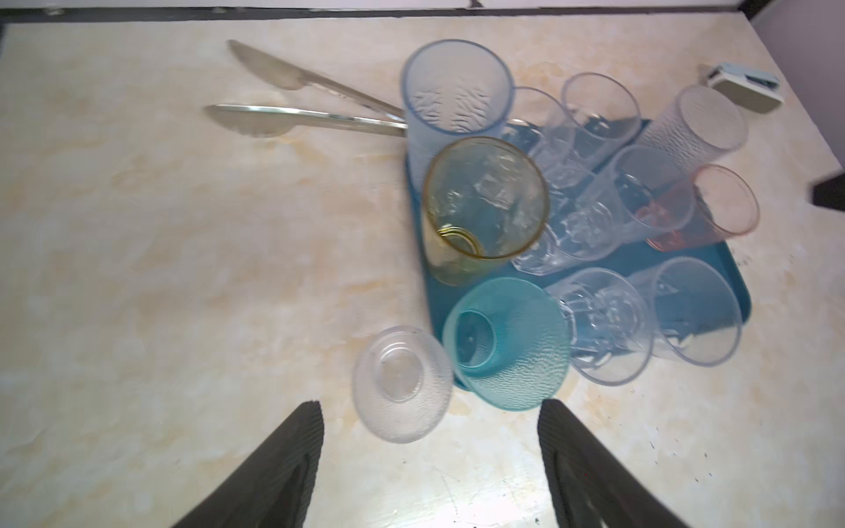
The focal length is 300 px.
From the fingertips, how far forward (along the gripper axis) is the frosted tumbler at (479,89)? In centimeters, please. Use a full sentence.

In the gripper's forward direction, the gap from the tips to the frosted tumbler at (479,89) measures 22.2 cm.

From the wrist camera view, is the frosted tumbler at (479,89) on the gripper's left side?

No

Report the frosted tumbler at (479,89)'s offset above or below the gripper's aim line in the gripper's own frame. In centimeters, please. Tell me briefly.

You'd move 9.1 cm up.

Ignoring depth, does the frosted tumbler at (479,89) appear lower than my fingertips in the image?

No.

